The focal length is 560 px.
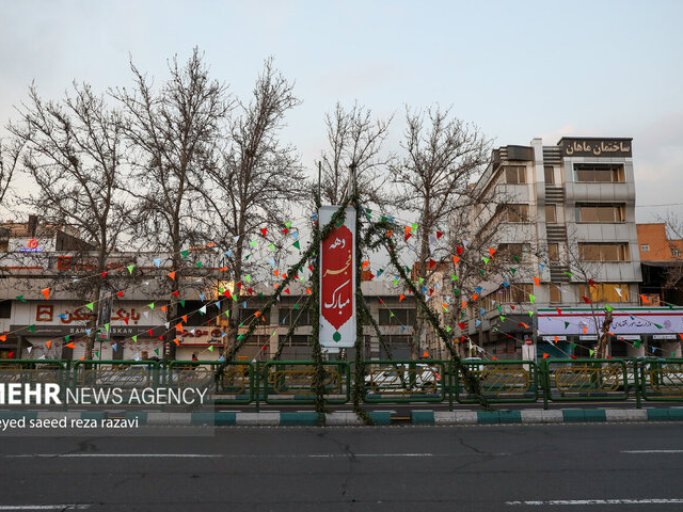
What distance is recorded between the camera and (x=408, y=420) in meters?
12.1

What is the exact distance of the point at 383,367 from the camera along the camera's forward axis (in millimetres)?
12687

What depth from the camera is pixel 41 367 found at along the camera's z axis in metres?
13.4

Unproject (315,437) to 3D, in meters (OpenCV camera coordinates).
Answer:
(-0.45, 3.15, 9.73)

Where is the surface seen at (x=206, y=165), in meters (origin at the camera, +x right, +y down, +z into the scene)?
(-5.06, -3.38, 21.01)

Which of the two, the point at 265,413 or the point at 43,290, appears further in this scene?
the point at 43,290

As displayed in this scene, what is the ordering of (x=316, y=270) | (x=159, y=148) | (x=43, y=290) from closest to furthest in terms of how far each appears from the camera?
(x=316, y=270)
(x=43, y=290)
(x=159, y=148)

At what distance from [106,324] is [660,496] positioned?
16213 mm

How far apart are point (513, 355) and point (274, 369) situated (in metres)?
32.1

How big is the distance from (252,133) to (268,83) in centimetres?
223

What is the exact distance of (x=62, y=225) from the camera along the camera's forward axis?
2057cm

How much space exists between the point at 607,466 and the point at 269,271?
1600 cm

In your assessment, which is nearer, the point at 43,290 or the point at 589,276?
the point at 43,290

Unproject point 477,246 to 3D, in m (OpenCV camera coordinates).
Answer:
(5.55, -0.37, 23.12)

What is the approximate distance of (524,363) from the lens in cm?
1324

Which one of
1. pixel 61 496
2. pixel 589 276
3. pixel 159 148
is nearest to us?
pixel 61 496

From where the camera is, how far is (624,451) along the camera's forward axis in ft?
26.0

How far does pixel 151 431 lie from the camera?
1043 cm

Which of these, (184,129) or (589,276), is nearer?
(184,129)

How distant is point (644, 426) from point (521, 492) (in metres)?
7.02

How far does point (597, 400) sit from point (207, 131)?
15.8 metres

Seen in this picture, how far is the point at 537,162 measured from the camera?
39860 mm

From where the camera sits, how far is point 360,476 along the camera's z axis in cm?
637
